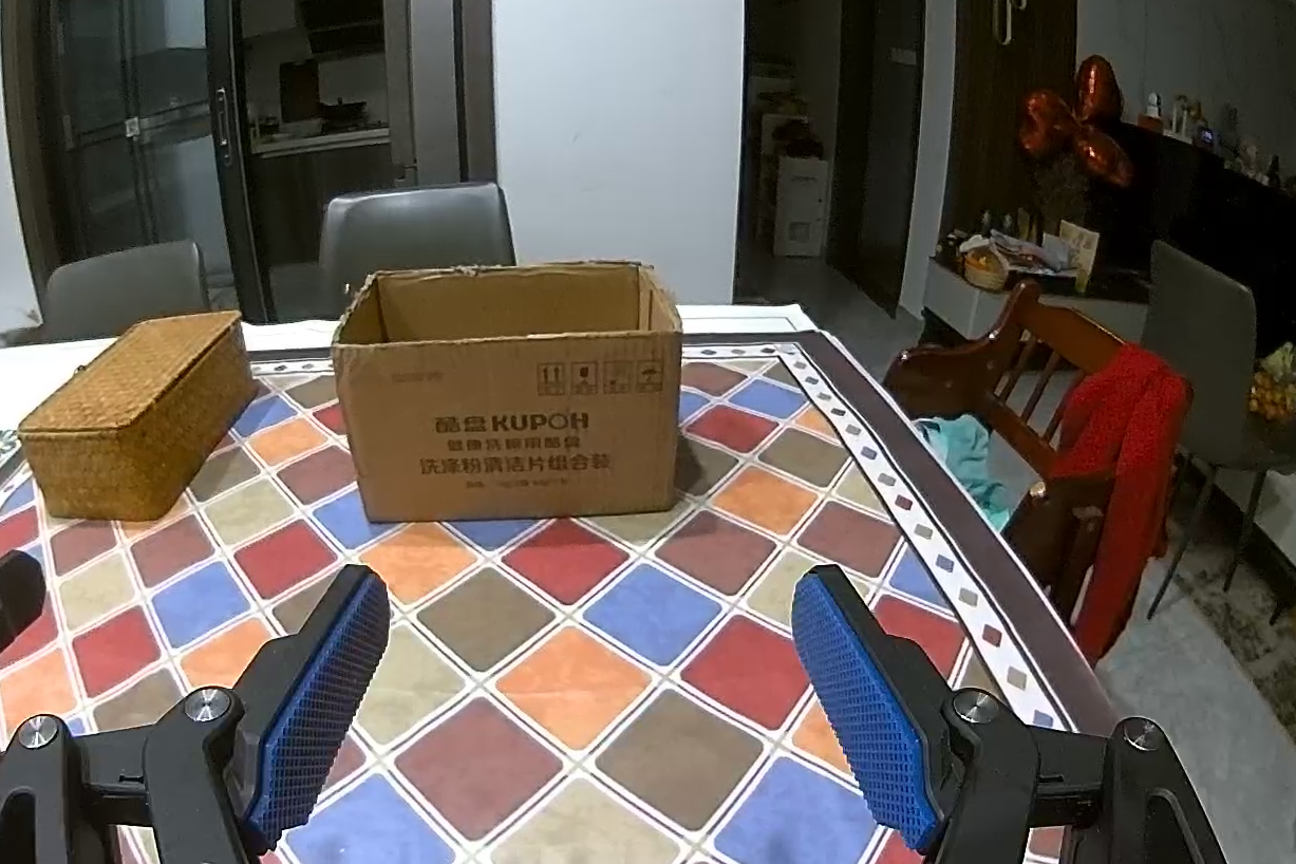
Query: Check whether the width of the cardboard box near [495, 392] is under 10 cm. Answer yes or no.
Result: no
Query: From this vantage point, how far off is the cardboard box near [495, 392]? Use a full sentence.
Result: The range from the camera to the cardboard box near [495, 392] is 0.423 m.
